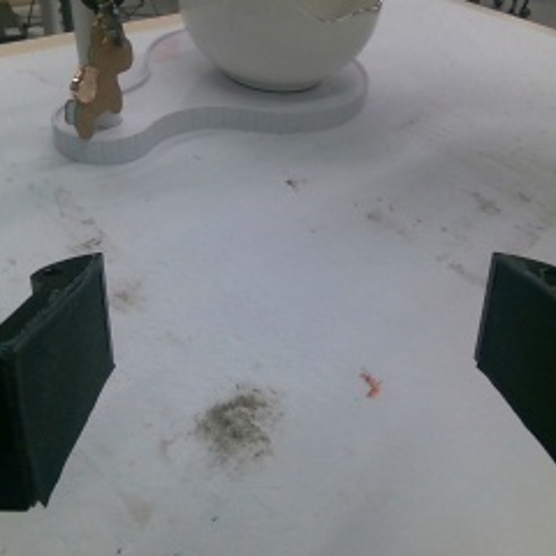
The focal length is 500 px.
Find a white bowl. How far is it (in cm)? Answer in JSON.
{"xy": [279, 42], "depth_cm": 30.5}
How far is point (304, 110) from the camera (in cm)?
33.6
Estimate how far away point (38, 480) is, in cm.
7.4
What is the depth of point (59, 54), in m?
0.39
